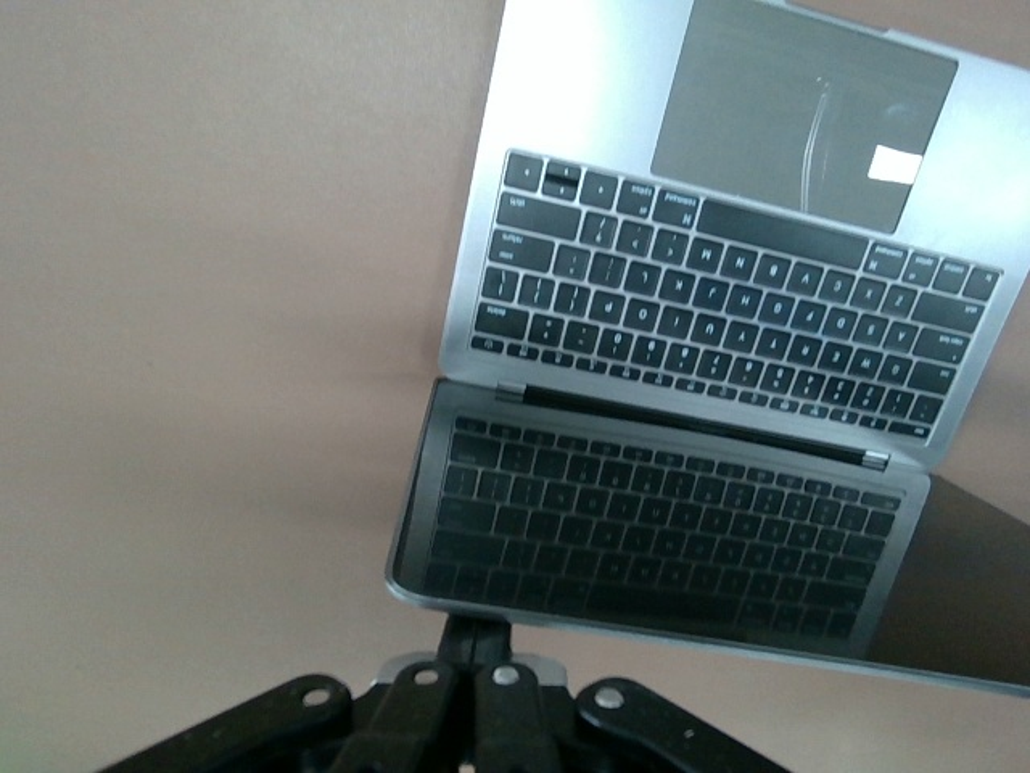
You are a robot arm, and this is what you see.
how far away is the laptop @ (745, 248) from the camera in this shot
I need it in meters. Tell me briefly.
The laptop @ (745, 248) lies at roughly 0.319 m from the camera.
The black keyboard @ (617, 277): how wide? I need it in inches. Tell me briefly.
The black keyboard @ (617, 277) measures 3.9 in across.
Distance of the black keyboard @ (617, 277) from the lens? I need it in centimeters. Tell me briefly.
From the lens, the black keyboard @ (617, 277) is about 31.9 cm away.
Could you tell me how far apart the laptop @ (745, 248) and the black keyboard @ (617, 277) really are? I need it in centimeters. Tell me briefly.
The Euclidean distance from the laptop @ (745, 248) to the black keyboard @ (617, 277) measures 6.8 cm.
